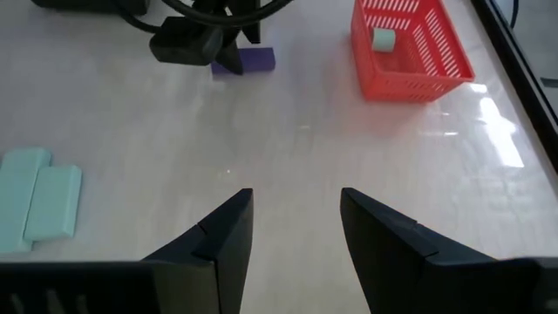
Which way should you move, and how far in each direction, so you point directly at the teal block near 53,212? Report lengths in m. Count right and up as positive.

-0.191, -0.068

State whether the purple block near 256,57 appears left or right of the gripper.

left

Along the gripper's pointing direction, would the purple block near 256,57 lie beyond a 0.4 m advance? Answer yes or no.

no

Tell me whether the jaws would still fall short of the teal block near 53,212 once pushed 0.2 m along their axis. Answer yes or no.

no

Which vertical adjustment, up or down in the camera picture, aims the jaws straight at the purple block near 256,57?

up

